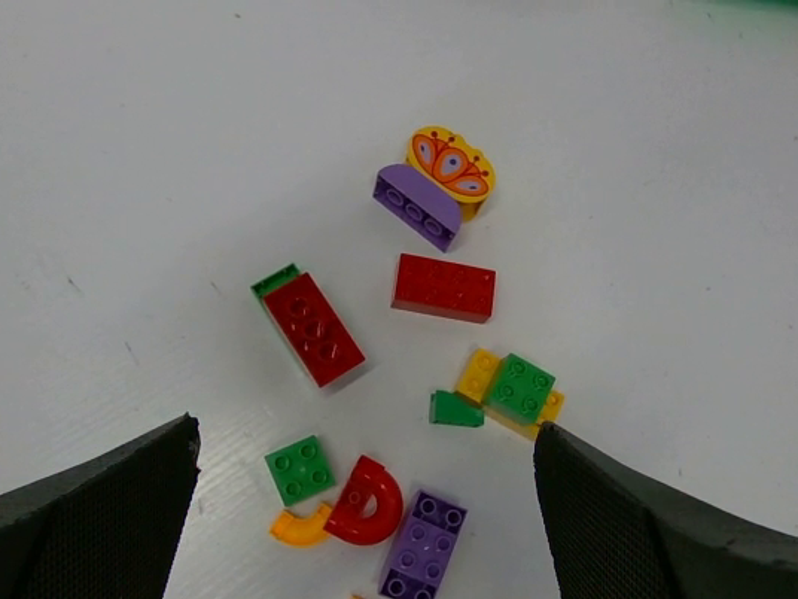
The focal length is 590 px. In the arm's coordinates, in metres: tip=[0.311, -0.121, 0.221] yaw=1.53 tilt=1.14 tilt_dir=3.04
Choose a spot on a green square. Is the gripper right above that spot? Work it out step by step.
Green square: at (301, 470)
Going straight down, the gripper lands at: (334, 477)
Gap right in the picture ~ -0.019 m
Gap up in the picture ~ 0.004 m
Picture right, in the arm's axes = (cos(yaw), sin(yaw)) = (cos(1.53), sin(1.53)) = (0.041, 0.999)
Picture up, in the arm's axes = (-sin(yaw), cos(yaw)) = (-0.999, 0.041)
Move = gap right * picture right + gap up * picture up = -0.019 * (0.041, 0.999) + 0.004 * (-0.999, 0.041) = (-0.005, -0.019) m
New position = tip + move = (0.311, -0.121) + (-0.005, -0.019) = (0.306, -0.140) m
Length of the move = sqrt((-0.005)**2 + (-0.019)**2) = 0.01965 m
Lined up (within 0.02 m)? 0.01965 < 0.02, so yes
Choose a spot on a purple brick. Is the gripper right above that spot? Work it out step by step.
Purple brick: at (407, 192)
Going straight down, the gripper lands at: (334, 477)
Gap right in the picture ~ 0.040 m
Gap up in the picture ~ 0.177 m
Picture right, in the arm's axes = (cos(yaw), sin(yaw)) = (cos(1.53), sin(1.53)) = (0.041, 0.999)
Picture up, in the arm's axes = (-sin(yaw), cos(yaw)) = (-0.999, 0.041)
Move = gap right * picture right + gap up * picture up = 0.040 * (0.041, 0.999) + 0.177 * (-0.999, 0.041) = (-0.175, 0.047) m
New position = tip + move = (0.311, -0.121) + (-0.175, 0.047) = (0.136, -0.074) m
Length of the move = sqrt((-0.175)**2 + 0.047**2) = 0.181 m
Lined up (within 0.02 m)? 0.181 >= 0.02, so no
